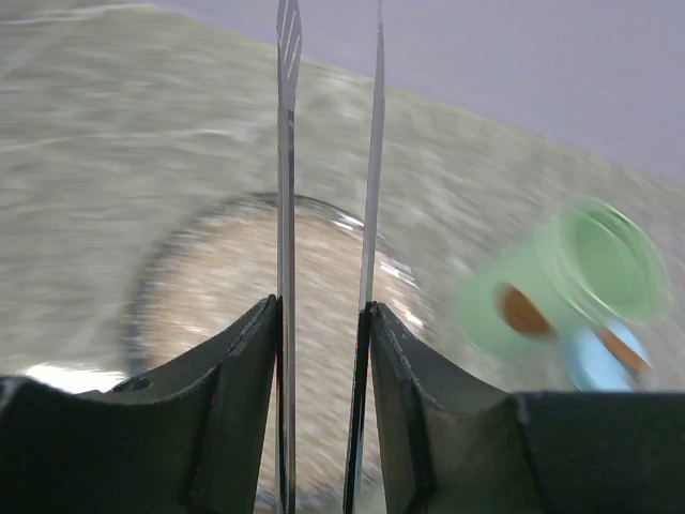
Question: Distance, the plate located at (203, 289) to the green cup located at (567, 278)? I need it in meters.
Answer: The 3D distance between the plate located at (203, 289) and the green cup located at (567, 278) comes to 0.298 m.

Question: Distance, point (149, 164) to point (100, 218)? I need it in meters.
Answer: The 3D distance between point (149, 164) and point (100, 218) comes to 0.072 m.

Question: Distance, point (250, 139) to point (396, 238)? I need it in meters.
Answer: The 3D distance between point (250, 139) and point (396, 238) comes to 0.192 m.

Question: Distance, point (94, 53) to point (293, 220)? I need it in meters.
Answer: The 3D distance between point (94, 53) and point (293, 220) comes to 0.272 m.

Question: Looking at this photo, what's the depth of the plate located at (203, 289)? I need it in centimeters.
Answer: The plate located at (203, 289) has a depth from the camera of 36.3 cm.

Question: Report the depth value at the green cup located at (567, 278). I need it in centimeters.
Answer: From where the picture was taken, the green cup located at (567, 278) is about 32.3 cm away.

